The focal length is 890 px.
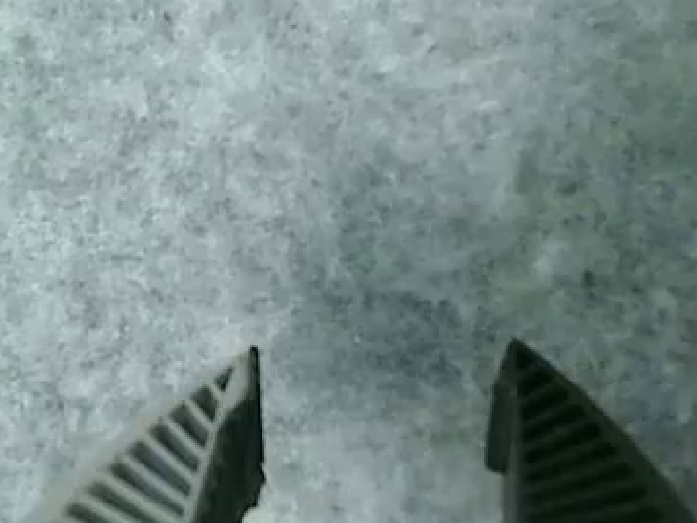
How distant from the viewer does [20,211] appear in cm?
13.2

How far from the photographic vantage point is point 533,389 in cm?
11.0

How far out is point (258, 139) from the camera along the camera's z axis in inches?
4.87

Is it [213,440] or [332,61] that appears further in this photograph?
[332,61]

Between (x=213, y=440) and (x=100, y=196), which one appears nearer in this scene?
(x=213, y=440)

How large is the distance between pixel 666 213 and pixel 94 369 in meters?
0.082

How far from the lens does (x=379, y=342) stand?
121 mm

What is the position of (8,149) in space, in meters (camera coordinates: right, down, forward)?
(-0.051, -0.017, 0.133)

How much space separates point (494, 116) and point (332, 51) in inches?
0.94

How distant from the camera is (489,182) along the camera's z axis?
11.7 centimetres

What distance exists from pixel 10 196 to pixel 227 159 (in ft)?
0.114

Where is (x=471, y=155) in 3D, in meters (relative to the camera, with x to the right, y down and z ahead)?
(0.016, -0.014, 0.117)

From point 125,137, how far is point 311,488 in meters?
0.057

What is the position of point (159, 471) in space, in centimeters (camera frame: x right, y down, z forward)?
(-2.2, 2.4, 10.1)

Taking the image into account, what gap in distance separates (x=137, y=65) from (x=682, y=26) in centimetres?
7.4

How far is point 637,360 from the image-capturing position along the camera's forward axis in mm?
114

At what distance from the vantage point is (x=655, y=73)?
11.2 cm

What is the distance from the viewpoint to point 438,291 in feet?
0.390

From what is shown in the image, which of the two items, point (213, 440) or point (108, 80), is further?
point (108, 80)

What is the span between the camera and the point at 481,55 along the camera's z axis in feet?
0.383

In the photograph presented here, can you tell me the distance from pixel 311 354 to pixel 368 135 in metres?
0.031
